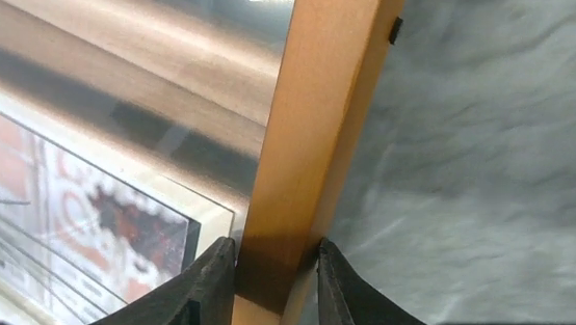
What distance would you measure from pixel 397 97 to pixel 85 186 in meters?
0.149

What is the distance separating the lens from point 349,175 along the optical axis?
181 mm

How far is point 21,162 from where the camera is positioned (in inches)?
8.94

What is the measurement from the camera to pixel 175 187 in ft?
0.643

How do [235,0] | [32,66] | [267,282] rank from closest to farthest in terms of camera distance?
1. [267,282]
2. [235,0]
3. [32,66]

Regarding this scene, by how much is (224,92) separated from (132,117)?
46 mm

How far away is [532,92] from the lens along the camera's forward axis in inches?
5.77

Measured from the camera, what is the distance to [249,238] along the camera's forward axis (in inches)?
5.55

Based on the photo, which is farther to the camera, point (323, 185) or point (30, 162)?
point (30, 162)

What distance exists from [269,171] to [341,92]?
0.032m

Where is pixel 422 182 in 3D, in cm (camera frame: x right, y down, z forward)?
(5.1, 0.8, 17.0)

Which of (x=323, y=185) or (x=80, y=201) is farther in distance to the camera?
(x=80, y=201)

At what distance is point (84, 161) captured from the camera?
210 mm

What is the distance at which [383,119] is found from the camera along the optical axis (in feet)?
0.554

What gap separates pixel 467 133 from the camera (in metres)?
0.159

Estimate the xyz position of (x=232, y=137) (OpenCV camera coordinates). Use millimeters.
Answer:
(-22, -10, 179)

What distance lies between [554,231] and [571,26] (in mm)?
69

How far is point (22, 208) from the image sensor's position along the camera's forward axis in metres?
0.237

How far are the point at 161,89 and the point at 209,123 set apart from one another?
0.96 inches

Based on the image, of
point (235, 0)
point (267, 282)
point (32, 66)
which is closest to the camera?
point (267, 282)

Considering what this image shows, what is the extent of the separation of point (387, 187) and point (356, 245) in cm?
3.1

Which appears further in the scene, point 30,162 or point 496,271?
point 30,162

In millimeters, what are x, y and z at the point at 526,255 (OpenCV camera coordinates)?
(89, 35, 164)
